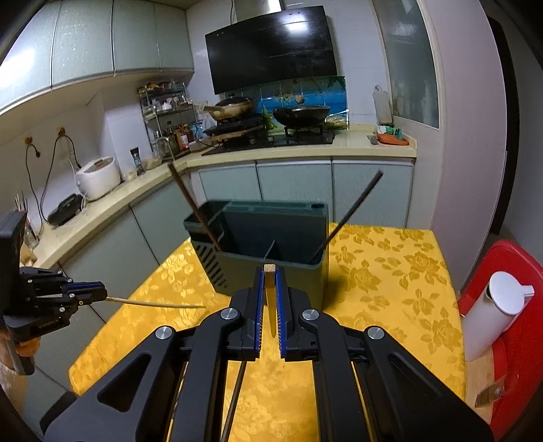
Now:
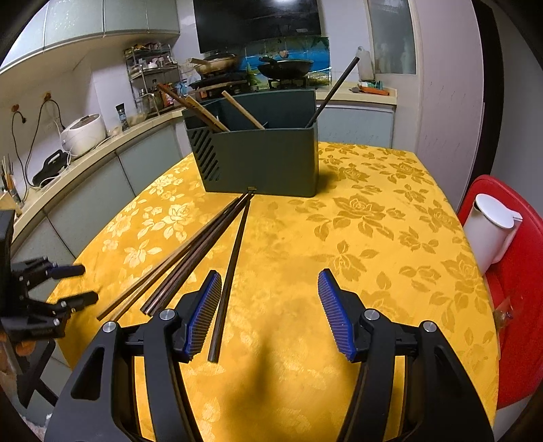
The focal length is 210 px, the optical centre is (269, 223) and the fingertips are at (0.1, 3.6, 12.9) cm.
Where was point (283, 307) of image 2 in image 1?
[276, 428]
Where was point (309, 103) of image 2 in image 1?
[319, 227]
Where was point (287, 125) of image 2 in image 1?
[294, 253]
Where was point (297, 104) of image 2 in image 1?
[306, 226]
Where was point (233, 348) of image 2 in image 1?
out of view
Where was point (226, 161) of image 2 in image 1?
[232, 277]
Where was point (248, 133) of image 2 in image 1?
[252, 261]
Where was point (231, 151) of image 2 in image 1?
[237, 271]
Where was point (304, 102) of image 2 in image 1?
[313, 226]
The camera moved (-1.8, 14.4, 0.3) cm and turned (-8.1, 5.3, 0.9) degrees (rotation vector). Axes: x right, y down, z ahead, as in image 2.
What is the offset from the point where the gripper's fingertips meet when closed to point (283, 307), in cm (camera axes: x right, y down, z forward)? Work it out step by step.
Match in image 1: (276, 428)
Lens distortion: too large to triangulate
Depth by eye ~ 19.3 cm
Right of the camera ~ 1.3 cm
Down from the camera ~ 8.2 cm
From the fingertips = (right, down, depth) - fingertips = (1.3, 8.2, 19.3) - (0.1, 3.6, 12.9) = (1.2, 4.6, 6.4) cm
Would closing now pinch that exact spot? no
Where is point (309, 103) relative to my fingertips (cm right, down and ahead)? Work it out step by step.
Match in image 1: (319, 227)
Lens distortion: too large to triangulate
Depth by eye ~ 26.9 cm
Right of the camera ~ 5.9 cm
Down from the camera ~ -17.6 cm
From the fingertips = (right, down, depth) - fingertips = (5.9, -17.6, 26.9) - (0.1, 3.6, 12.9) = (5.8, -21.2, 14.0) cm
Would closing now pinch that exact spot? no
